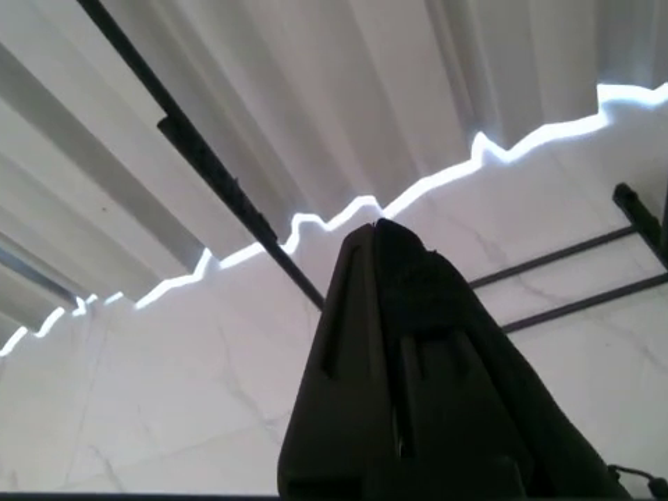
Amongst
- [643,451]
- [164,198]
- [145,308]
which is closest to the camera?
[643,451]

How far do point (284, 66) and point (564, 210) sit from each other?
783 mm

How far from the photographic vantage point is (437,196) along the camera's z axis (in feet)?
4.339

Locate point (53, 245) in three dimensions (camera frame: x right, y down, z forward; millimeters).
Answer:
(-838, -14, 1351)

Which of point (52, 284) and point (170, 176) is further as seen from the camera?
point (52, 284)

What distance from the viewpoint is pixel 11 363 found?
1653 mm

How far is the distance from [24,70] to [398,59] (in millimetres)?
865

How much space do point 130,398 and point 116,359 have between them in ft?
0.564

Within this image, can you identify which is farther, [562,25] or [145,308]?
[145,308]

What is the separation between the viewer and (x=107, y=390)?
1.390 m

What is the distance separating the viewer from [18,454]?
1.381 meters

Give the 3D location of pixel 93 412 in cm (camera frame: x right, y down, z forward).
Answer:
(-72.5, 49.1, 136.2)

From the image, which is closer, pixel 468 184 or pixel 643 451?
pixel 643 451

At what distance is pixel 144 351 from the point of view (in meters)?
1.424

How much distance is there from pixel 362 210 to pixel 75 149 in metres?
0.799

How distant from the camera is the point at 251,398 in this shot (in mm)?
1181

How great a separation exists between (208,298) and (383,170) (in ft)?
2.219

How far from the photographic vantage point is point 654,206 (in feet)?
3.387

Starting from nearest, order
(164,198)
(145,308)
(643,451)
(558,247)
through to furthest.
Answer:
(643,451) → (558,247) → (164,198) → (145,308)

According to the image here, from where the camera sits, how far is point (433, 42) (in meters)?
1.082

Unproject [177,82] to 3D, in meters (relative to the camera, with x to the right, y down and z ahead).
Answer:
(-0.373, -0.400, 1.079)

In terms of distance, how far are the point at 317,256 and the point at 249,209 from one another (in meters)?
0.630

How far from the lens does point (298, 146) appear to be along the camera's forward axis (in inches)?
49.55
